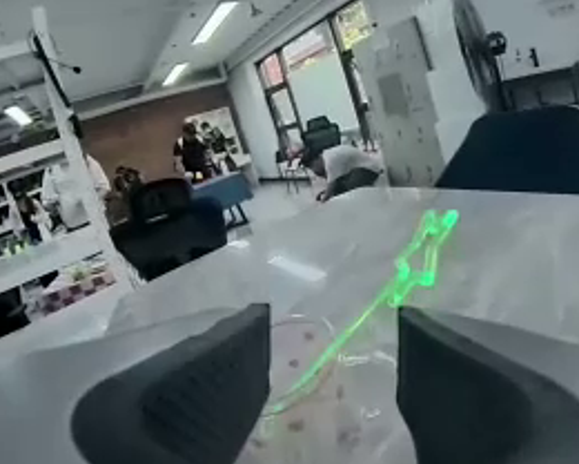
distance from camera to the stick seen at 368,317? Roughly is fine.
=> about 0.36 meters
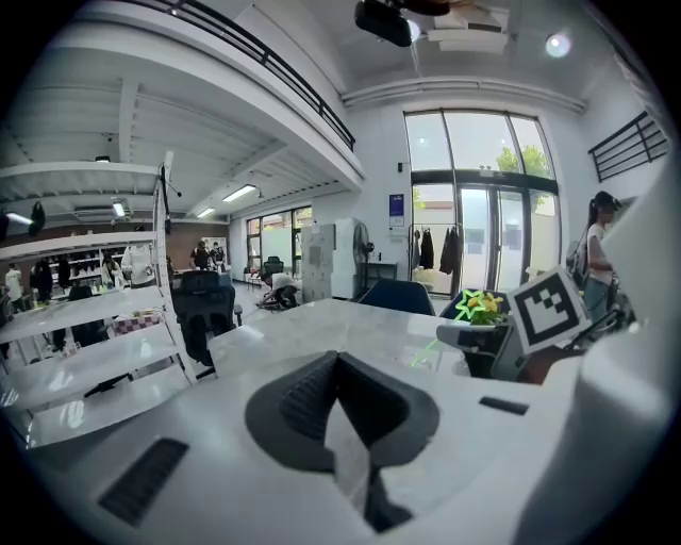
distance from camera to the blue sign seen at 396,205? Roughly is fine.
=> about 3.01 meters
